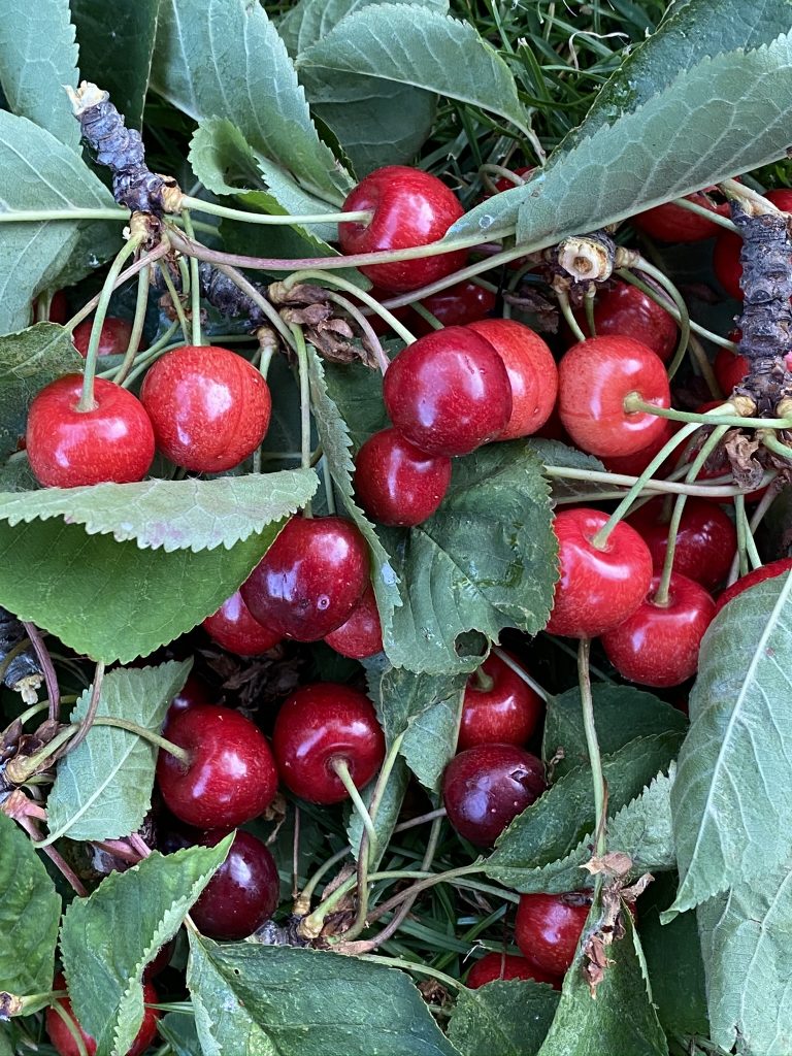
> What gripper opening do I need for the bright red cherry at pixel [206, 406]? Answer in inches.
0.9 in.
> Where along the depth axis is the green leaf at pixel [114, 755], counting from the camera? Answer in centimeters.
27.7 cm.
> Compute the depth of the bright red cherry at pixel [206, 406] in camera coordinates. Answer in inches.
9.8 in.
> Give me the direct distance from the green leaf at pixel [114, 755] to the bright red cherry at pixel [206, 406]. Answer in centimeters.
7.1 cm.
